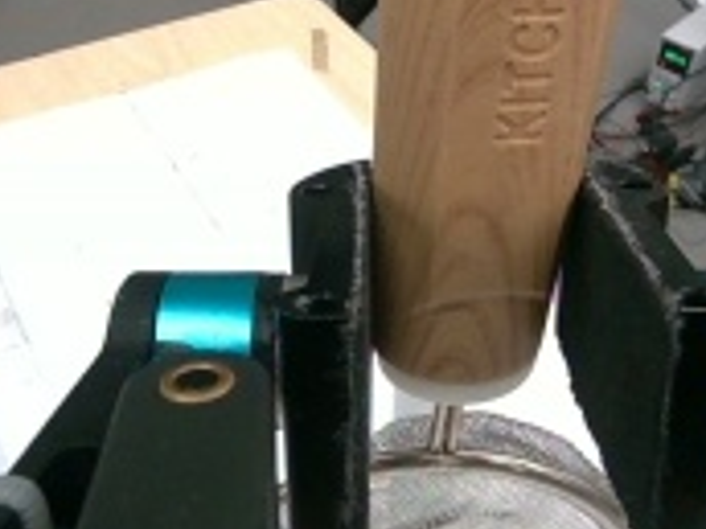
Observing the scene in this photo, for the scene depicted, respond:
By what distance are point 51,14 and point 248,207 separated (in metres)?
1.567

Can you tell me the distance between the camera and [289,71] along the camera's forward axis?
68.2 centimetres

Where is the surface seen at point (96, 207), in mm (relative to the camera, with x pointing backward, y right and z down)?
(-566, -161, -37)

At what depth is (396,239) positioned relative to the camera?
0.097 m

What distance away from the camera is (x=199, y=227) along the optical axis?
557mm

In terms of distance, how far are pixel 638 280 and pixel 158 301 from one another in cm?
4.4

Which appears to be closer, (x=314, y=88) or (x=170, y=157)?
(x=170, y=157)

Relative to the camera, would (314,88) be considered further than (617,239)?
Yes

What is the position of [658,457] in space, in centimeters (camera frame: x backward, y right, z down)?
(-7.8, 2.7, 1.7)

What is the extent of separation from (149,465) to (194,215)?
0.513 meters

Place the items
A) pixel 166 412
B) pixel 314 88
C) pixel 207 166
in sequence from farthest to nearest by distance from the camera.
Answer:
pixel 314 88 > pixel 207 166 > pixel 166 412

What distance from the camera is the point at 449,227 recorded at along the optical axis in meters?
0.093

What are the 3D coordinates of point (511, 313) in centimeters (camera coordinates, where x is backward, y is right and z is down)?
(-9.9, 1.7, 0.5)

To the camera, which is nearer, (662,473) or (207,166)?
(662,473)

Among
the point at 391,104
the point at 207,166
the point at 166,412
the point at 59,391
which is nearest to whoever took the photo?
the point at 166,412

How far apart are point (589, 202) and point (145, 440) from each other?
2.05 inches

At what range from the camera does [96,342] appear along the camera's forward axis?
492mm

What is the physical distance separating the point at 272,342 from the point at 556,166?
0.111ft

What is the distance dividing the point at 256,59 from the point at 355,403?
0.642 meters

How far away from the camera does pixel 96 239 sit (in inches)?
21.53

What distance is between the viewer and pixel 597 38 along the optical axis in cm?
8.3

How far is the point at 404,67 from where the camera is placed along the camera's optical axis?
8.7 cm

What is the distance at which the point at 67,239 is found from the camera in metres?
0.546
